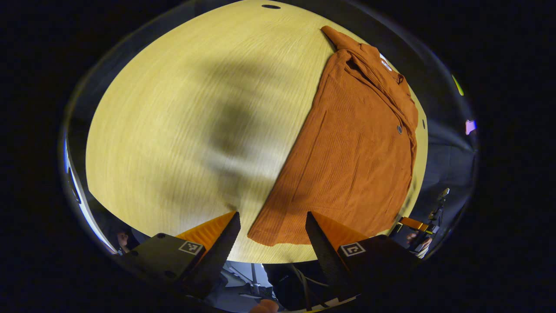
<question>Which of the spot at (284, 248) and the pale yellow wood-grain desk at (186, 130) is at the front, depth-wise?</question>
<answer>The pale yellow wood-grain desk at (186, 130) is in front.</answer>
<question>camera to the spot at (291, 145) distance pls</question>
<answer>It's about 7.0 in away.</answer>
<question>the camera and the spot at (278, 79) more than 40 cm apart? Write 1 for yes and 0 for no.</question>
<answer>0</answer>
